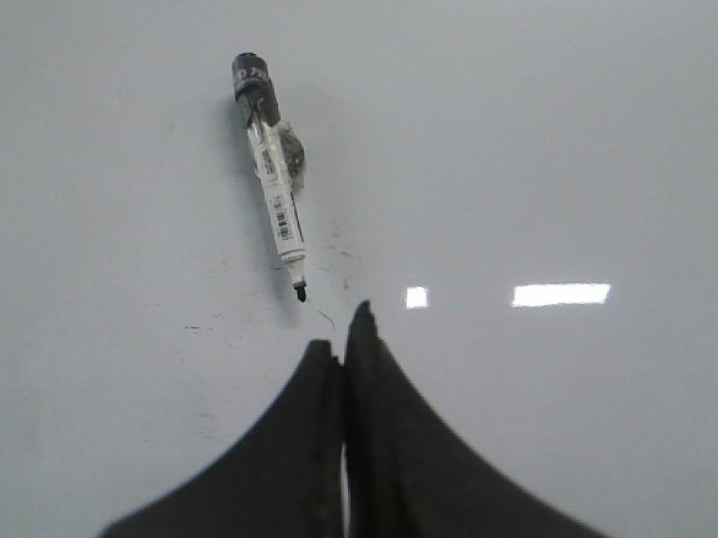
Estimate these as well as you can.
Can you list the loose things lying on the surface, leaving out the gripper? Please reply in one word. Marker
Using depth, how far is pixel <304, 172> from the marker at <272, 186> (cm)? Close to 2.8 cm.
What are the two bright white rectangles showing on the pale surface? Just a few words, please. Reflections of light
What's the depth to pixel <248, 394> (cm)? 33.0 cm from the camera.
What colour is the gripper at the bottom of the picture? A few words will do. Black or dark grey
